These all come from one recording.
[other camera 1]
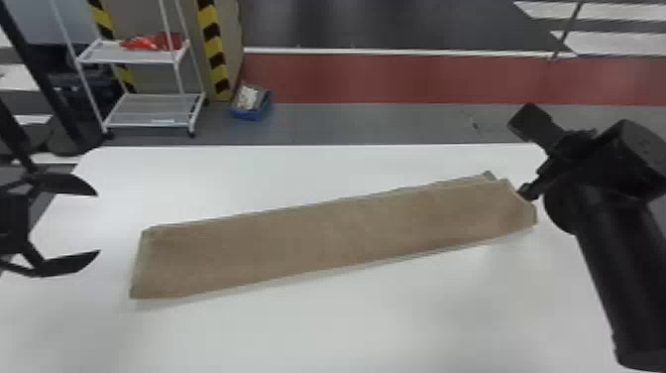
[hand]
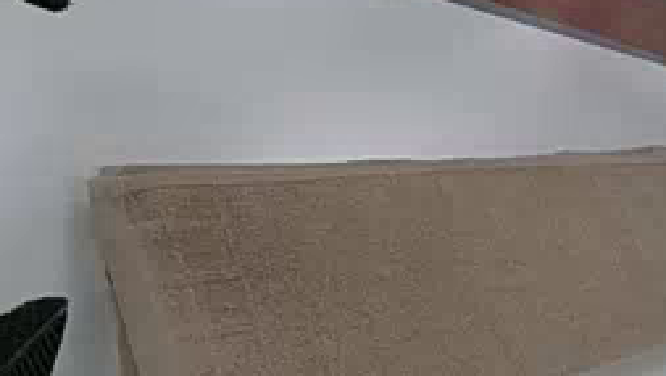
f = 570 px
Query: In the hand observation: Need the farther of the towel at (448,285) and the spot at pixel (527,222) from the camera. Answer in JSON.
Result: {"result": "spot at pixel (527,222)"}
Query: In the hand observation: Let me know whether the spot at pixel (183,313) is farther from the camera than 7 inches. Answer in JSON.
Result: {"result": true}
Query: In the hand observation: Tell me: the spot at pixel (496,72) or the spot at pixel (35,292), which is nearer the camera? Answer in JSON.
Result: {"result": "spot at pixel (35,292)"}
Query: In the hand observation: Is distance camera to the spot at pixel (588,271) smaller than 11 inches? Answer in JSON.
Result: {"result": false}
